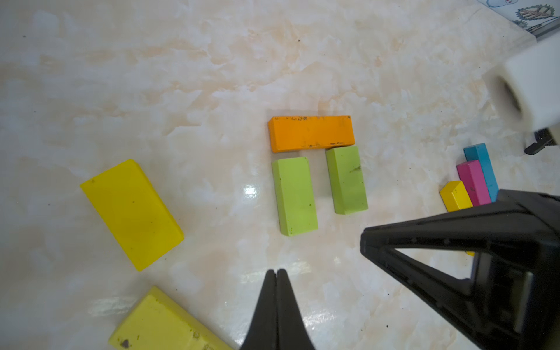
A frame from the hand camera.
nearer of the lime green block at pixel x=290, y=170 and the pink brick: The lime green block.
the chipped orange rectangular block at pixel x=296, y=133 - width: 0.028 m.
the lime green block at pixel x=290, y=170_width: 0.032 m.
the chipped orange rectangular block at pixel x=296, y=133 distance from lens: 0.173 m.
